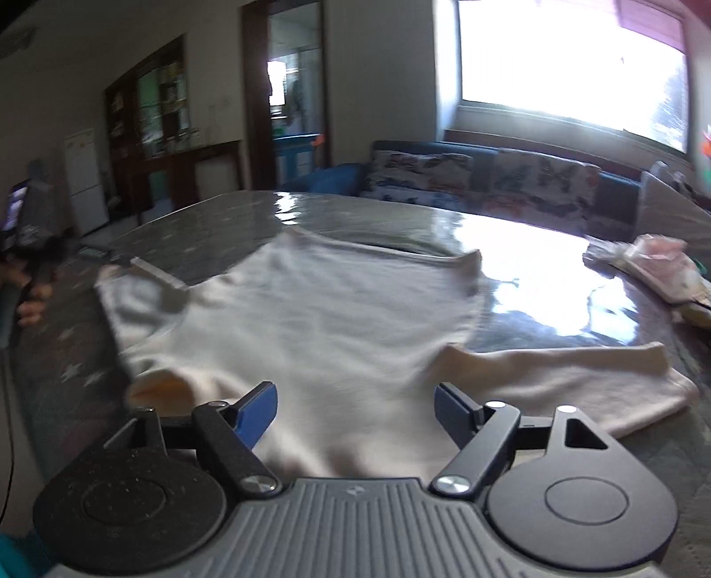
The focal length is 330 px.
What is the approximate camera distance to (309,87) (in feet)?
11.75

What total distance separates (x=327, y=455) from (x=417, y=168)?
1828mm

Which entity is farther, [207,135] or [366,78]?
[207,135]

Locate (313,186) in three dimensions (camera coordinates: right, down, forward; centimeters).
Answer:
(-20.7, -58.9, 153.2)

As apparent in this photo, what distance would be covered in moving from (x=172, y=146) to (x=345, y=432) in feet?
10.58

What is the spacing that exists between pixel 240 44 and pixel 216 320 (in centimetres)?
292.0

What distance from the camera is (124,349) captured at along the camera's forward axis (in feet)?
0.80

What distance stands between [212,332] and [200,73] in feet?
10.83

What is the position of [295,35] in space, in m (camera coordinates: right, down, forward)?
(-0.777, -3.484, 3.112)

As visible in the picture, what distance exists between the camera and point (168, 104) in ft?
8.98

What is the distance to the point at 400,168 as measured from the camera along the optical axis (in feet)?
5.82

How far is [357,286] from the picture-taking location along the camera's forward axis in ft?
1.14

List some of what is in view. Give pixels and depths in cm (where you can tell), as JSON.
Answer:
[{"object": "crumpled plastic bag", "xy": [653, 266]}, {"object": "grey quilted table", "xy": [67, 355]}, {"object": "cream long-sleeved sweater", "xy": [328, 320], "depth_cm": 29.2}]

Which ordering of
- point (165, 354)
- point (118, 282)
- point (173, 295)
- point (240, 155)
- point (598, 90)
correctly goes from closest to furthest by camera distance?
1. point (165, 354)
2. point (173, 295)
3. point (118, 282)
4. point (598, 90)
5. point (240, 155)

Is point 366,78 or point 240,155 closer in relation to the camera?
point 366,78

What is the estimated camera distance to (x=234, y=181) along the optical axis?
2737 mm

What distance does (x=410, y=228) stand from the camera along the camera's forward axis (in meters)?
0.50

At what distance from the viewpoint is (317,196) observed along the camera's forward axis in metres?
0.71
